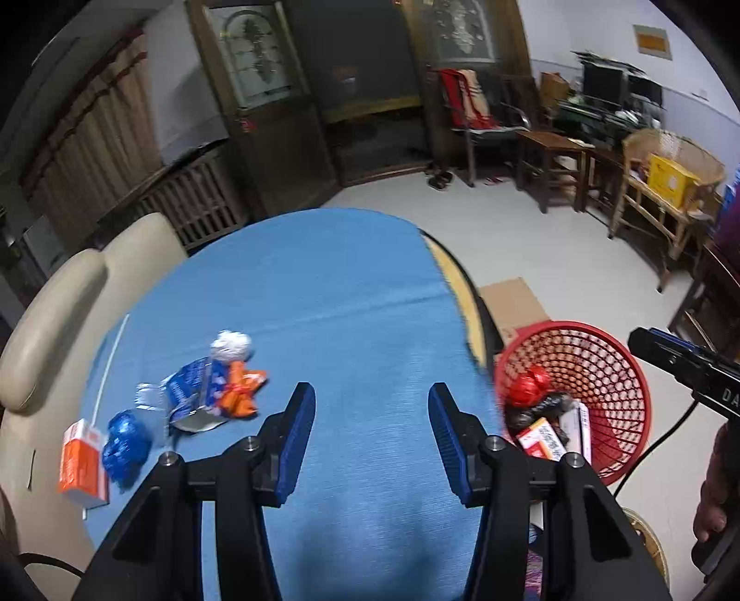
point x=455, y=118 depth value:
1.8 metres.
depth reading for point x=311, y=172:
2.1 metres.
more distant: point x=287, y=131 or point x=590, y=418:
Point x=287, y=131.
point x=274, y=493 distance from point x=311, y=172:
2.5 metres.
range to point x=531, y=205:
1.6 metres.
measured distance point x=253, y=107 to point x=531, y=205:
2.0 metres.
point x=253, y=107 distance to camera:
1.4 metres.
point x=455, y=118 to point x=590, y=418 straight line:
2.3 metres.
